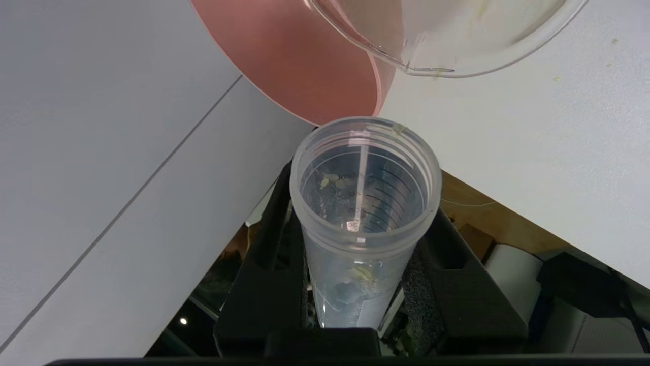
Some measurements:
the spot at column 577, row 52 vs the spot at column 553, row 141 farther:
the spot at column 553, row 141
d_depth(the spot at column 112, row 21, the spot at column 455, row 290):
170 mm
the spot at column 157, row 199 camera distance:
383 mm
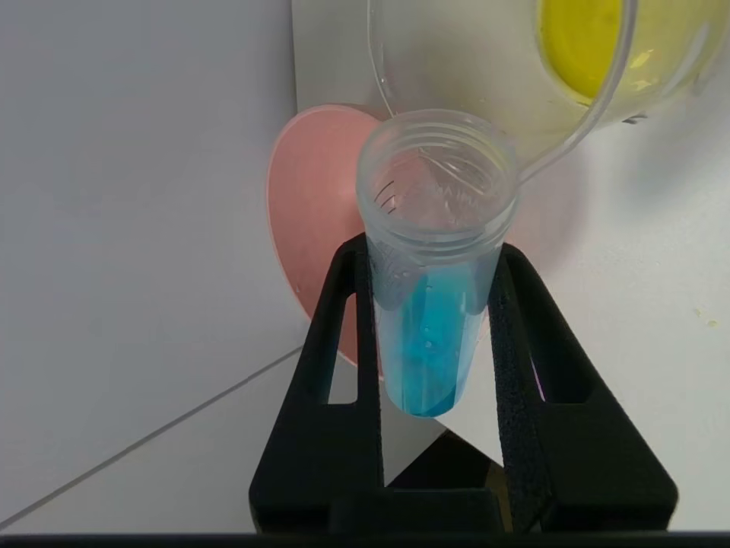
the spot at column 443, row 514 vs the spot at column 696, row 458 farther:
the spot at column 696, row 458
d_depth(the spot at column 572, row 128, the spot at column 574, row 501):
156 mm
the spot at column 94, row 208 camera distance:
283 mm
